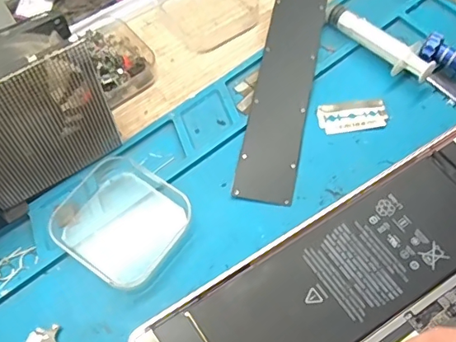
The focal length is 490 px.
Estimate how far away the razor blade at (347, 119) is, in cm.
30.9
